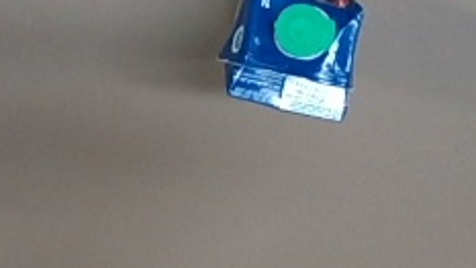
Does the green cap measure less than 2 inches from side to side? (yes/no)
Yes
